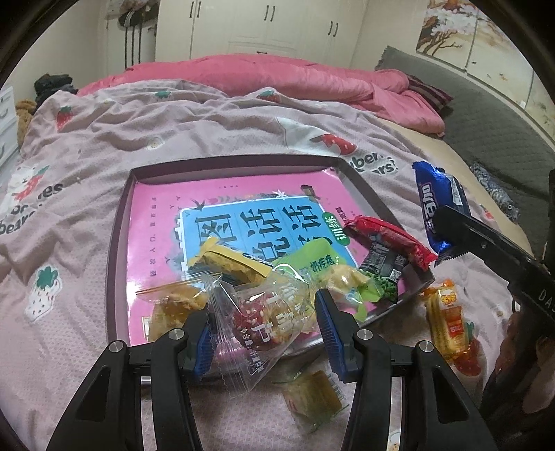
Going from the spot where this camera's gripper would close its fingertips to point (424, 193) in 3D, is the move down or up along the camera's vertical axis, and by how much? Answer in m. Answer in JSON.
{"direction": "up", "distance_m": 0.064}

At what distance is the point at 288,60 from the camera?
3.328 feet

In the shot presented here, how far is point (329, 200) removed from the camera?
0.902 ft

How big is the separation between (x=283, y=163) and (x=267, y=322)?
24.1 cm

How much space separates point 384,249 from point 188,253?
0.199 meters

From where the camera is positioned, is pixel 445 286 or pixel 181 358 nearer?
pixel 181 358

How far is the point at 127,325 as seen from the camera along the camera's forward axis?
5.09 inches

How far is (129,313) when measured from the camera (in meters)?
0.137

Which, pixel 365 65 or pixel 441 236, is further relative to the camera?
pixel 365 65

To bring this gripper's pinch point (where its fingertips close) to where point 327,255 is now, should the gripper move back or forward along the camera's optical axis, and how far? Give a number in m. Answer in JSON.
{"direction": "forward", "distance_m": 0.080}

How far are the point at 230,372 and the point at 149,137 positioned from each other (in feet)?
1.178

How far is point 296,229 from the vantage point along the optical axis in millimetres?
230

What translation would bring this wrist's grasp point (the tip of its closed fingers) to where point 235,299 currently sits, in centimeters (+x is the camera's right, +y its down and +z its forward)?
(-1.9, -0.4, -2.8)

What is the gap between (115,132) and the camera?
25.1 cm

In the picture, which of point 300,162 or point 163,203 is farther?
point 300,162

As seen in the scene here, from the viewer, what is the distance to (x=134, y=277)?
0.158 m

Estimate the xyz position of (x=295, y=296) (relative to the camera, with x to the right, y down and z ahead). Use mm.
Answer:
(12, 30, 108)

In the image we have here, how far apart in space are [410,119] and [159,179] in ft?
3.790

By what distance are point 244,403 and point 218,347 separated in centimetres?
6.6

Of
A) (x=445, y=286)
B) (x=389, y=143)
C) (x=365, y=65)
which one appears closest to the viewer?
(x=445, y=286)

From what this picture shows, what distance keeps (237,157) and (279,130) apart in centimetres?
13.9

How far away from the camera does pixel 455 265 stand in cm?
22.5

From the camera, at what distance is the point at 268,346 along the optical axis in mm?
92

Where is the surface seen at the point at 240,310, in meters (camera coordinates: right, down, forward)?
(-0.015, 0.034, 0.096)

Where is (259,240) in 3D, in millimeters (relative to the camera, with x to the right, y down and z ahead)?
(-13, 3, 212)

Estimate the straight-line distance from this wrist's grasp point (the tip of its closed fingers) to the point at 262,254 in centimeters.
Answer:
7.4

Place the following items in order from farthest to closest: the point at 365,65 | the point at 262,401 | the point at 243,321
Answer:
the point at 365,65 > the point at 262,401 > the point at 243,321
